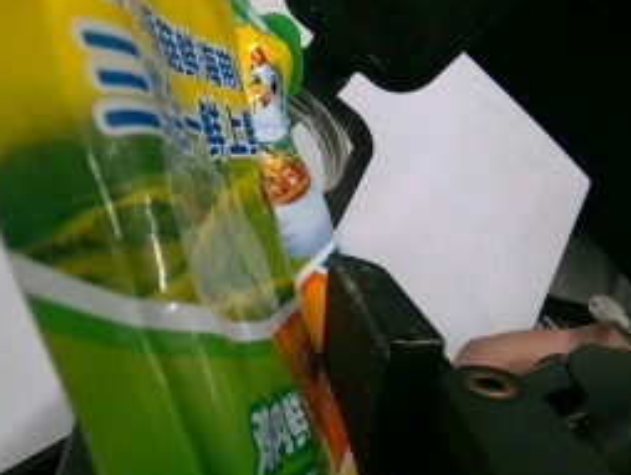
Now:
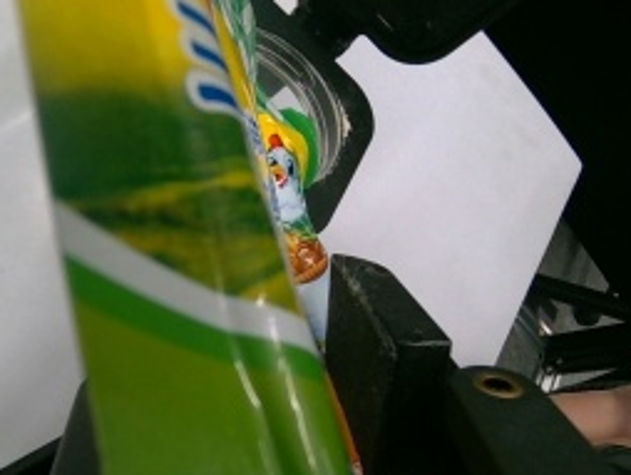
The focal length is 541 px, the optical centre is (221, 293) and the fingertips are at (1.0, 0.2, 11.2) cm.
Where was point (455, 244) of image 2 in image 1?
[467, 258]
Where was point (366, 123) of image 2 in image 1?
[366, 142]
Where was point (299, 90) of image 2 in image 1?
[308, 123]
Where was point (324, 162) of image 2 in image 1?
[331, 179]
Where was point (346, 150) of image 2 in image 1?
[350, 167]
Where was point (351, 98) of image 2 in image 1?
[352, 124]
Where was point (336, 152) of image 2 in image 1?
[341, 169]
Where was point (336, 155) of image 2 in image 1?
[341, 171]
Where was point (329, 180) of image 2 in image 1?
[335, 191]
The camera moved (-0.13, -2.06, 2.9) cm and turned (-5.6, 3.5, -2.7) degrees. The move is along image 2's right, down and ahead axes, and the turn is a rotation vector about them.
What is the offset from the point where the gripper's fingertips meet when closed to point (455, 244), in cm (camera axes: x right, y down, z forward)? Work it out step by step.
In image 1: (467, 258)
Lens distortion: small
Without the rotation = (467, 258) rotated by (5.6, -3.5, 2.7) degrees = (433, 217)
Parallax in y = 217 - 244 = -27 px
Pixels from centre = 217 - 293 = -76 px
Depth = (focal length * move down - pixels from centre * move ahead) / parallax = (541 * (-2.06) - (-76) * 2.9) / (-27) = (-1114.46 - (-220.4)) / (-27) = -894.06 / (-27) = 33.1 cm
Right of the camera = (x - centre x) * depth / focal length = (455 - 221) * 33.1 / 541 = 14.3 cm
Down from the camera = (y - centre y) * depth / focal length = (244 - 293) * 33.1 / 541 = -3.0 cm
Offset = (right, down, depth) - fingertips = (14.3, -3.0, 33.1) - (1.0, 0.2, 11.2) = (13.3, -3.2, 21.9) cm
If I closed now, would that point be between the fingertips? no
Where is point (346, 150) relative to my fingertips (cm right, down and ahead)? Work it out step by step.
In image 1: (350, 167)
Lens distortion: small
Without the rotation = (350, 167) rotated by (5.6, -3.5, 2.7) degrees = (326, 117)
Parallax in y = 117 - 150 = -33 px
Pixels from centre = 117 - 293 = -176 px
Depth = (focal length * move down - pixels from centre * move ahead) / parallax = (541 * (-2.06) - (-176) * 2.9) / (-33) = (-1114.46 - (-510.4)) / (-33) = -604.06 / (-33) = 18.3 cm
Right of the camera = (x - centre x) * depth / focal length = (346 - 221) * 18.3 / 541 = 4.2 cm
Down from the camera = (y - centre y) * depth / focal length = (150 - 293) * 18.3 / 541 = -4.8 cm
Offset = (right, down, depth) - fingertips = (4.2, -4.8, 18.3) - (1.0, 0.2, 11.2) = (3.2, -5.0, 7.1) cm
If I closed now, would that point be between the fingertips? no
